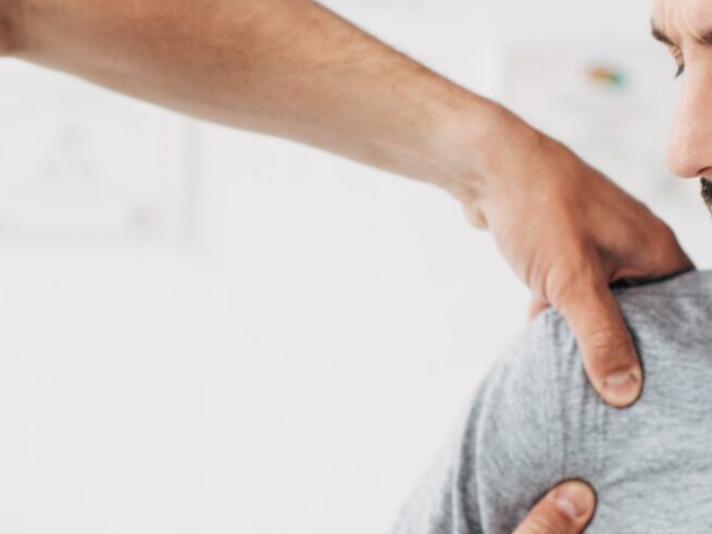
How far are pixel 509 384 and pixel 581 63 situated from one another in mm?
1630

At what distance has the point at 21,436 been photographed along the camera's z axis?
9.14 ft

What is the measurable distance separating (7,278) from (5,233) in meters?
0.09

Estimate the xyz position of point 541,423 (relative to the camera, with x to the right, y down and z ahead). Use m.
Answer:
(0.17, 0.14, 1.26)

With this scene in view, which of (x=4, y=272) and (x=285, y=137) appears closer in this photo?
(x=285, y=137)

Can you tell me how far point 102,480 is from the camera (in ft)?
9.20

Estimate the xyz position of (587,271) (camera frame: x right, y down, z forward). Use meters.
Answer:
(0.21, 0.00, 1.26)

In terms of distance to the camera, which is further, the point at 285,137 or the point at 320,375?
the point at 320,375

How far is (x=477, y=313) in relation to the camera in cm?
283

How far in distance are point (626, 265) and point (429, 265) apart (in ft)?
4.86

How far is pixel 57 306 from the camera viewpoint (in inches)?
109

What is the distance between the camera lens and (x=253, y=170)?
9.13ft

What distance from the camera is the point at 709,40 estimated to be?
1.13 metres

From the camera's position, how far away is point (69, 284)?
2.77 meters

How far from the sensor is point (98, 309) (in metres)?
2.77

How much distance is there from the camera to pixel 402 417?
2.84m

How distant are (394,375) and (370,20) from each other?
28.3 inches

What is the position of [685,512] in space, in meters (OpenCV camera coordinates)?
(0.29, 0.22, 1.22)

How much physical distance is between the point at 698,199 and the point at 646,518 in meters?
1.71

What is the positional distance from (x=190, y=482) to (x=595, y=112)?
111 centimetres

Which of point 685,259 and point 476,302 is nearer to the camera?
point 685,259
